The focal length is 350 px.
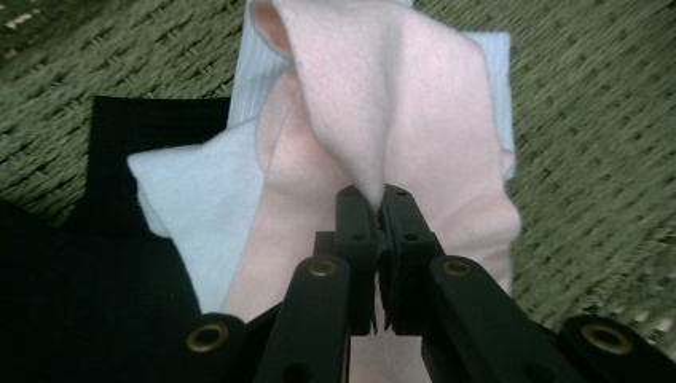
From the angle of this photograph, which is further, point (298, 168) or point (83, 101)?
point (83, 101)

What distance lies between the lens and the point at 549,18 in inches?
6.62

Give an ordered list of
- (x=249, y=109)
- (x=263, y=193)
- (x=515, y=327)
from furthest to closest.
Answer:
(x=249, y=109), (x=263, y=193), (x=515, y=327)

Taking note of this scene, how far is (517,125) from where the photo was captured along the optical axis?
6.45 inches

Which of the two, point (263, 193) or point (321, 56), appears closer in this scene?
point (321, 56)

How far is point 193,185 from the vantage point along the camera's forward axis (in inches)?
4.87

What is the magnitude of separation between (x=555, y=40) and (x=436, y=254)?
15.1 cm

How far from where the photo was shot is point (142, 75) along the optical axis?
0.146 metres

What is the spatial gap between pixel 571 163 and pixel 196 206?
0.170 m

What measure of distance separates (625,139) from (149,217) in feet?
0.725

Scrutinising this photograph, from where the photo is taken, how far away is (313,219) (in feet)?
0.368

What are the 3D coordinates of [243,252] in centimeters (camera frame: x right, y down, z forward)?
(-3.1, 2.0, 11.4)

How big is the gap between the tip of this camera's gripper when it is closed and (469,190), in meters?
0.037

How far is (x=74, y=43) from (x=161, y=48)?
0.114ft

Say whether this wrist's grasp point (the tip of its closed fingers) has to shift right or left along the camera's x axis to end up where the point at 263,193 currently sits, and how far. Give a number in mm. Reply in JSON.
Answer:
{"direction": "left", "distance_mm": 32}

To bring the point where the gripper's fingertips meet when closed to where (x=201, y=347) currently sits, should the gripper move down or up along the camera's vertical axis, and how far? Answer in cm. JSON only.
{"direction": "down", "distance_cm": 1.7}

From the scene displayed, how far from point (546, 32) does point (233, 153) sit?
0.523 feet

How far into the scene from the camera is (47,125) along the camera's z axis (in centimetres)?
14.2

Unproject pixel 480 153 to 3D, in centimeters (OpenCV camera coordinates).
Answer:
(4.8, -1.3, 11.7)

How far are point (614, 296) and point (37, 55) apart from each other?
0.273 meters

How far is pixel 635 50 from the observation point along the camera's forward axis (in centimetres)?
17.3

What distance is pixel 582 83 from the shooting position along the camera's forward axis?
0.169m

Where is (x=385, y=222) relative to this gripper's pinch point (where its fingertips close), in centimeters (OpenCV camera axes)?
(0.3, 0.1, -2.0)

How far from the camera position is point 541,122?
0.166 metres

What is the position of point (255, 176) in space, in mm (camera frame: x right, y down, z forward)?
(-26, -5, 109)

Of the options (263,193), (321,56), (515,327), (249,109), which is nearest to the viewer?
(515,327)

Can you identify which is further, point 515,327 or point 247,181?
point 247,181
